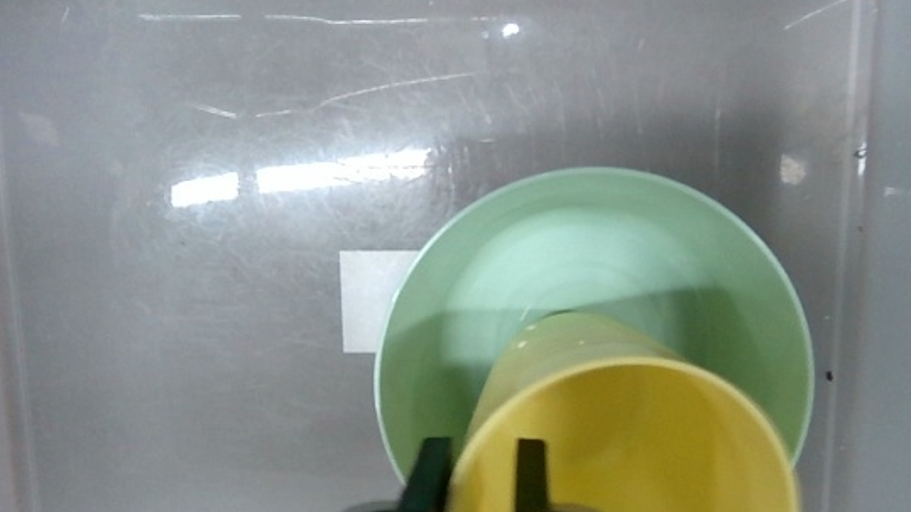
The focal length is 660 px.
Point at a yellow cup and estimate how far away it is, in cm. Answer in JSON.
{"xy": [658, 443], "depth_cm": 19.9}
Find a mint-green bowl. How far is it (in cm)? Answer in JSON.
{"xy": [631, 247], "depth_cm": 21.9}
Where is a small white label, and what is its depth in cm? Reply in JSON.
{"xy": [372, 274], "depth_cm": 22.4}
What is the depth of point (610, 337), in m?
0.167
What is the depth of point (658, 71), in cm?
21.2
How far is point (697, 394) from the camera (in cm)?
17.8
